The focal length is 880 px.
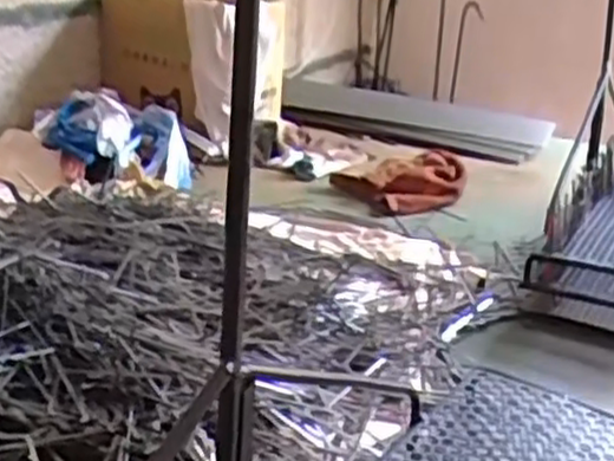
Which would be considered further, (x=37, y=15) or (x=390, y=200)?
(x=37, y=15)

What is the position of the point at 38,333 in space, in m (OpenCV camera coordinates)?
(-0.232, 0.089, 0.761)

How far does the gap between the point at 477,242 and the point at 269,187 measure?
371mm

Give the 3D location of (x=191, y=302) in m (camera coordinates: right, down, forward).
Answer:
(-0.113, 0.070, 0.861)

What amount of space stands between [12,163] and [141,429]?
2.700 feet

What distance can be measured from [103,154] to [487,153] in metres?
0.700

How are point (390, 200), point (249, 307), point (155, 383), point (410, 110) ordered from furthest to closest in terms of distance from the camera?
point (410, 110) > point (390, 200) > point (249, 307) > point (155, 383)

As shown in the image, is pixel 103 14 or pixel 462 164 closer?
pixel 462 164

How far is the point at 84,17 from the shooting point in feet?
5.419

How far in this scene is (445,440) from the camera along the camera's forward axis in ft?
2.000

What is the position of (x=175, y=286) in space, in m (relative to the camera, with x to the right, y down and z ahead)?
(-0.134, 0.057, 0.894)

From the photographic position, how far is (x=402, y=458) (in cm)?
58.5

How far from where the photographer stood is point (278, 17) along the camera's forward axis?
1610mm

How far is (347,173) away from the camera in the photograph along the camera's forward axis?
148.7cm

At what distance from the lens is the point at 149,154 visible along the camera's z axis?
4.857 ft

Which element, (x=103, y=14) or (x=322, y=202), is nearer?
(x=322, y=202)

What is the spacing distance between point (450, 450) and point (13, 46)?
121.1 cm

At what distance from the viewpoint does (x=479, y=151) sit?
1645 mm

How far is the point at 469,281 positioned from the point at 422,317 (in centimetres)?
12.1

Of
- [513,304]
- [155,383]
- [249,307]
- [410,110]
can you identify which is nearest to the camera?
[155,383]

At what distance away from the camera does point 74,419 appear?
0.651 meters

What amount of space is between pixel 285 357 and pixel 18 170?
0.666 meters

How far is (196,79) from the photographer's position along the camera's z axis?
5.313ft
